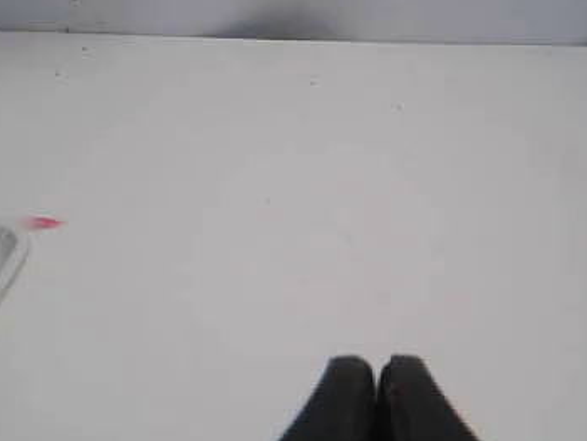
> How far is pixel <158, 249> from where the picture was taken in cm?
46.3 cm.
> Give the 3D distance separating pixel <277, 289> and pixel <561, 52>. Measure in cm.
39.8 cm.
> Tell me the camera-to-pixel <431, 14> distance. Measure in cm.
71.0 cm.
